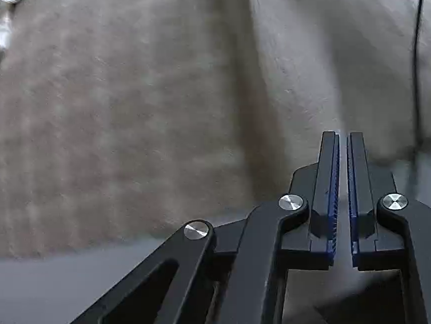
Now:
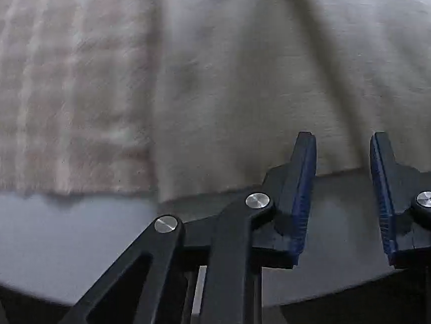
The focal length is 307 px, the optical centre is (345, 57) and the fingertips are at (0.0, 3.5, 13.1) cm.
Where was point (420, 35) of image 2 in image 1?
out of view
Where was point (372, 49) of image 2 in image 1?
[420, 43]
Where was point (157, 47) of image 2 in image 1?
[244, 72]
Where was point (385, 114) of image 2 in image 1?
out of view
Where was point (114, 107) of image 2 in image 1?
[216, 135]
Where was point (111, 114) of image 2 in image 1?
[214, 141]
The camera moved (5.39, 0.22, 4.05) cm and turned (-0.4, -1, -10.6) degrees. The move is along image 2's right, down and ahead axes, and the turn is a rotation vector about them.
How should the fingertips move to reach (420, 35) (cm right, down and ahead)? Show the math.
In image 1: out of view, so can't triangulate
Estimated depth ≈ 22.8 cm
Right of the camera = (x - centre x) · depth / focal length = (420 - 345) · 22.8 / 307 = 5.6 cm
Down from the camera = (y - centre y) · depth / focal length = (35 - 57) · 22.8 / 307 = -1.6 cm
From the fingertips = (right, down, depth) - fingertips = (5.6, -1.6, 22.8) - (0.0, 3.5, 13.1) = (5.6, -5.1, 9.7) cm
Between the fingers? no
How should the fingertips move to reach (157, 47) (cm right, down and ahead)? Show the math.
In image 1: (244, 72)
Lens distortion: too large to triangulate
Estimated depth ≈ 17.9 cm
Right of the camera ≈ -12.7 cm
Down from the camera ≈ -0.7 cm
From the fingertips = (right, down, depth) - fingertips = (-12.7, -0.7, 17.9) - (0.0, 3.5, 13.1) = (-12.7, -4.2, 4.8) cm
Between the fingers? no
